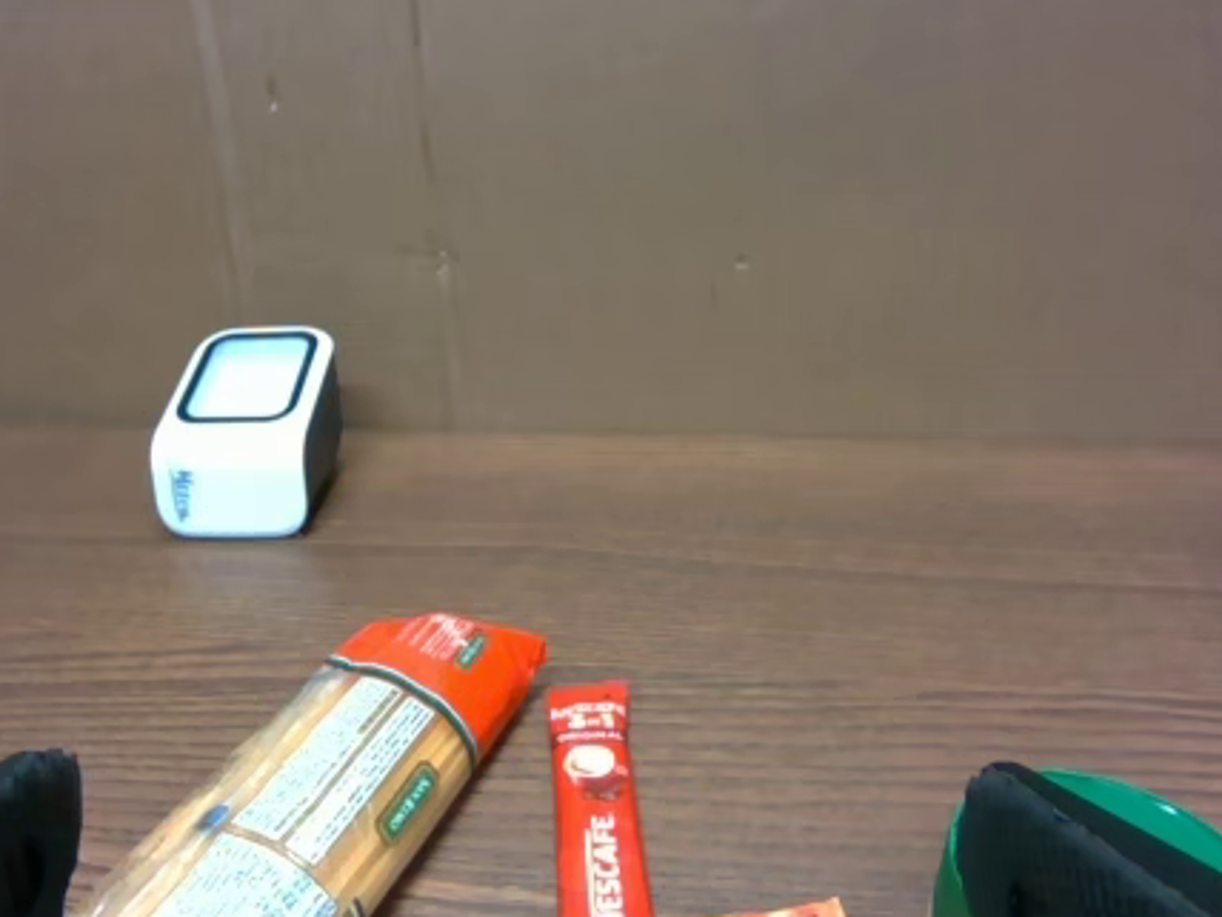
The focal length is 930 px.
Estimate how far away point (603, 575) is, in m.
0.47
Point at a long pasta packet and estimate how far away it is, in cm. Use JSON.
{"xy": [318, 807], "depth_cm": 29.1}
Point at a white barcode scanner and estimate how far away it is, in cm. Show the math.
Location: (246, 429)
Opposite edges: (155, 432), (341, 432)
Apparent size = 341 - 155 = 186 px
True size ~ 10.7 cm
Depth = focal length * true size / apparent size = 930 * 10.7 / 186 = 53.5 cm
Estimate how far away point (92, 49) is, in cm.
59.7
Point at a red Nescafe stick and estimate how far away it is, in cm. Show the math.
Location: (598, 841)
Opposite edges: (557, 834), (637, 831)
Apparent size = sqrt((637 - 557)**2 + (834 - 831)**2) = 80 px
True size ~ 2.7 cm
Depth = focal length * true size / apparent size = 930 * 2.7 / 80 = 31.4 cm
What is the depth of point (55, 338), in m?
0.70
